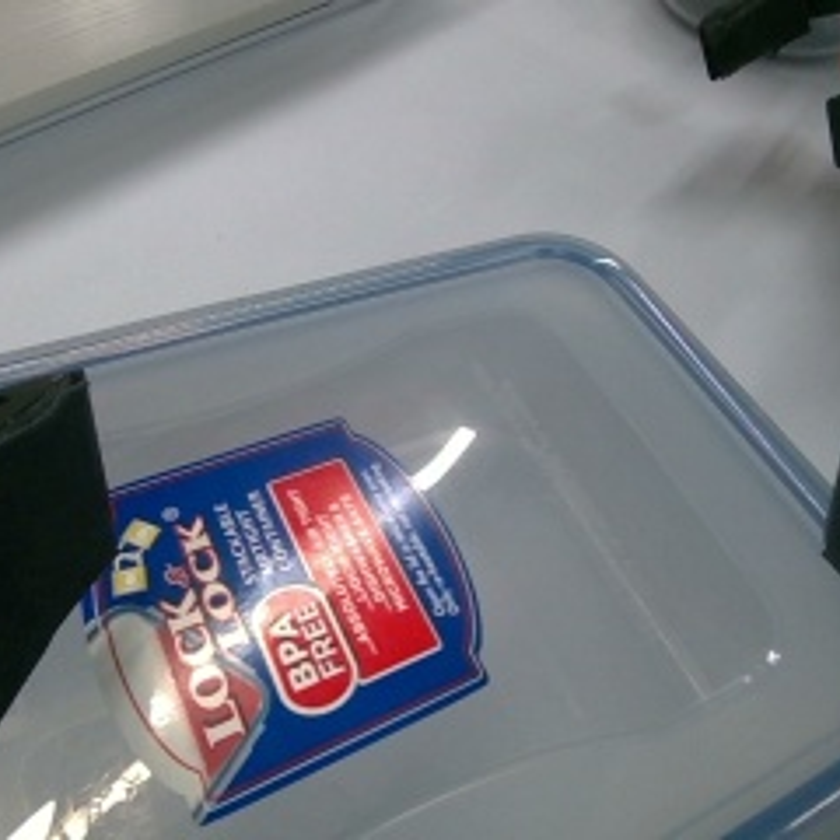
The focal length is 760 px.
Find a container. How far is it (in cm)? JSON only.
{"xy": [463, 498], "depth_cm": 21.1}
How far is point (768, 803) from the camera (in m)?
0.171
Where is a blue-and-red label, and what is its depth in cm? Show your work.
Pixel: (278, 607)
Edge pixels: (110, 682), (438, 518)
Apparent size = sqrt((438 - 110)^2 + (682 - 518)^2) = 367 px
Physical size: about 8.9 cm
Depth = focal length * physical size / apparent size = 760 * 8.9 / 367 = 18.4 cm
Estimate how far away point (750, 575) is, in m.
0.208
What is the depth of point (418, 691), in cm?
17.7
